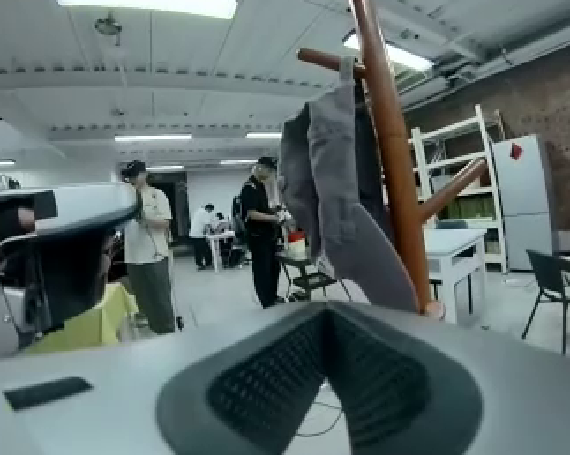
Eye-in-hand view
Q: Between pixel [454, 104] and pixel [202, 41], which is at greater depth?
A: I'd go with pixel [454, 104].
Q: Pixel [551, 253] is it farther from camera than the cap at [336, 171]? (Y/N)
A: Y
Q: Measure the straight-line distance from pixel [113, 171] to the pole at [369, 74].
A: The distance is about 5.22 m.
